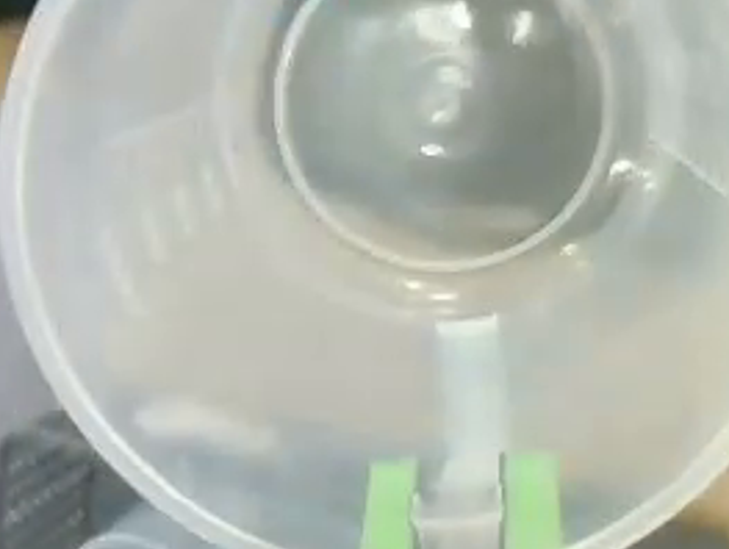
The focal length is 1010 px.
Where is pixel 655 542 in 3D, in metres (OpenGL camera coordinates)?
(0.167, -0.155, -0.550)

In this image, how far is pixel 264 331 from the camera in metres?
0.153

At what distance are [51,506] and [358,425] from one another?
51.0 centimetres

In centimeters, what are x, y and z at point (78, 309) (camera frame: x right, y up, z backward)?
(-3.4, -0.4, -11.6)

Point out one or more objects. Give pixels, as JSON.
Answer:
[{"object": "beaker", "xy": [411, 167]}]

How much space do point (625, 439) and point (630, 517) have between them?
1.7cm

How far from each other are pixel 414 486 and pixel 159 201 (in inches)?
2.07

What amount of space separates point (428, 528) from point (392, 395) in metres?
0.036

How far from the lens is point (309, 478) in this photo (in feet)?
0.431

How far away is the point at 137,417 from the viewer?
11.8 cm

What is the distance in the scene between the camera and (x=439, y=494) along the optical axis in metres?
0.132

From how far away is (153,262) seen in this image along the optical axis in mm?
135

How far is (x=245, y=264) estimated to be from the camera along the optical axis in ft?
0.522

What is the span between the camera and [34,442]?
0.539 meters

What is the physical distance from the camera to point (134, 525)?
562 mm
